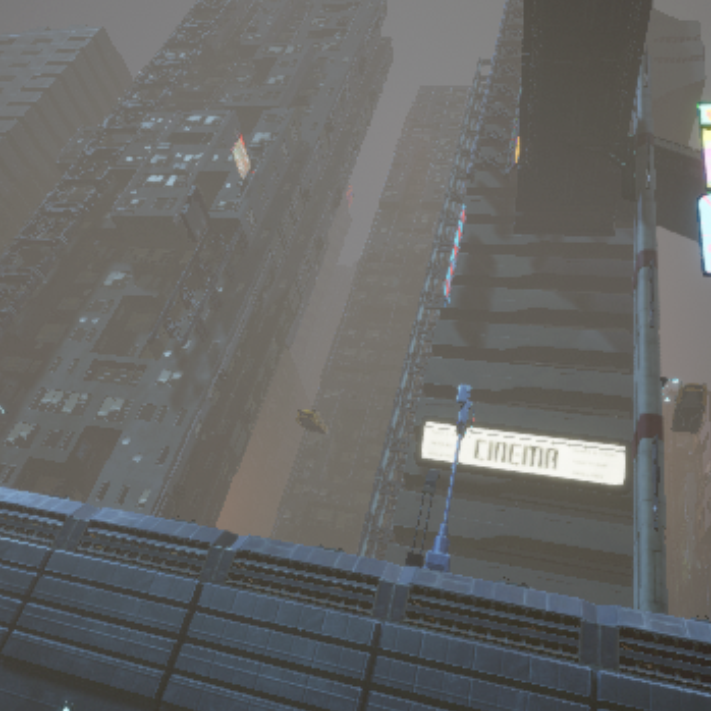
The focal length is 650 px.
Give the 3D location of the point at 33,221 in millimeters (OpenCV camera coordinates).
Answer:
(-28161, -11744, 55948)

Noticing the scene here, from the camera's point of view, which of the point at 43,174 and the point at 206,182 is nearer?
the point at 206,182

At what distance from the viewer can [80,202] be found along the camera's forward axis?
56.6 meters

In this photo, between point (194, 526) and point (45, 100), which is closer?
point (194, 526)

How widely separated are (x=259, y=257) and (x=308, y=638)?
36.9 metres

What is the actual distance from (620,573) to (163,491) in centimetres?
2613

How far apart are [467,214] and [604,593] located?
2729 cm

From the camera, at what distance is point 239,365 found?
53051 mm

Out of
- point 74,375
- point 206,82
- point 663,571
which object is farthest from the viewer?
point 206,82

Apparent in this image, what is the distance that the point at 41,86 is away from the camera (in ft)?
254

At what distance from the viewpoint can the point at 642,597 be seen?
70.7 ft

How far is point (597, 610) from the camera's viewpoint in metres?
19.9

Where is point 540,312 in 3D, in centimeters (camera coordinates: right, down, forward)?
(1149, -267, 4113)

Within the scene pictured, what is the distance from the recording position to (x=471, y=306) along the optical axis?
4182 cm

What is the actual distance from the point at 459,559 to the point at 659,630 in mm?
13905

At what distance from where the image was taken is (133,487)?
40590 mm

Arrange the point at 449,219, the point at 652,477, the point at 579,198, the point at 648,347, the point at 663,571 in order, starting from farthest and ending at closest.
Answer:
the point at 449,219 → the point at 579,198 → the point at 648,347 → the point at 652,477 → the point at 663,571

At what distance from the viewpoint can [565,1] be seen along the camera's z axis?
106 feet

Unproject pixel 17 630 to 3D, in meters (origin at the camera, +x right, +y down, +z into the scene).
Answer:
(-11.28, 9.15, 21.25)

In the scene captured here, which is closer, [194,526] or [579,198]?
[194,526]

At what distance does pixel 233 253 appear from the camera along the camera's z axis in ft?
173

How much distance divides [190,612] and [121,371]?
30850 mm

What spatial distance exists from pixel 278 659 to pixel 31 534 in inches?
438
